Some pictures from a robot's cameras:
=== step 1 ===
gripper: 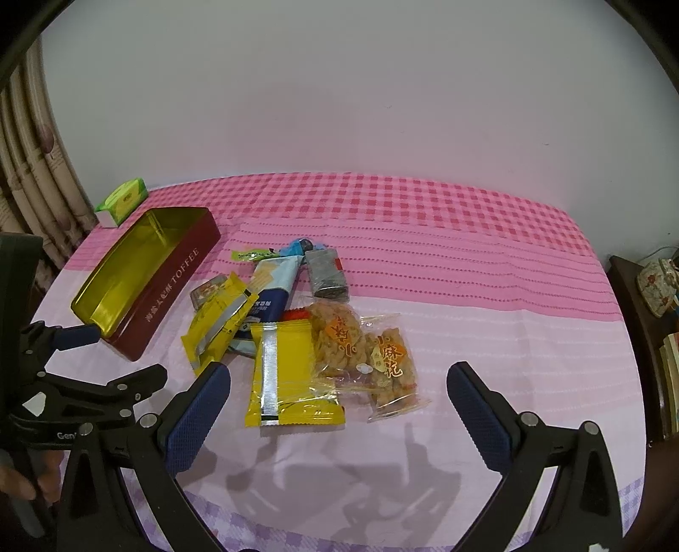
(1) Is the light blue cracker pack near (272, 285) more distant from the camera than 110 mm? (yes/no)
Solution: yes
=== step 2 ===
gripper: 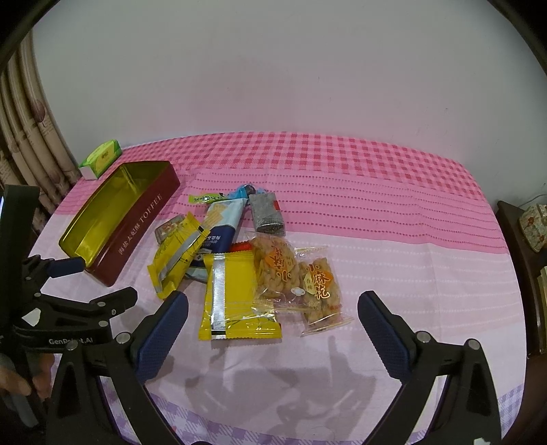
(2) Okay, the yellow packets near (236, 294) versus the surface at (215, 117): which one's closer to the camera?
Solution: the yellow packets near (236, 294)
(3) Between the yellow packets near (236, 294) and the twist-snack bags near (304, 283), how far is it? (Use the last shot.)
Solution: roughly 67 mm
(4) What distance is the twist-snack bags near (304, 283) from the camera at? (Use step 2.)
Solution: roughly 201 mm
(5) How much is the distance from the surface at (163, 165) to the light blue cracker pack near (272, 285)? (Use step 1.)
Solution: roughly 540 mm
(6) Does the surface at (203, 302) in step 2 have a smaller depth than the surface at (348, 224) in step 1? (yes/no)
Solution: yes
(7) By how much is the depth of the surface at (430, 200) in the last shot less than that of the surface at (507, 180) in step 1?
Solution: 96 mm
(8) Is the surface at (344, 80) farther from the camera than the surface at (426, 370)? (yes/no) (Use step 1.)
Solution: yes
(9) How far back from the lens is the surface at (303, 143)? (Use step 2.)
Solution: roughly 405 mm
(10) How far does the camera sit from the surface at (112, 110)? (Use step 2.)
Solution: roughly 437 mm
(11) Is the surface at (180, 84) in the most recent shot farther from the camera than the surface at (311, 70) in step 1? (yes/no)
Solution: yes
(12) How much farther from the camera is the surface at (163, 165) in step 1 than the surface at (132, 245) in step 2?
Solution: 228 mm
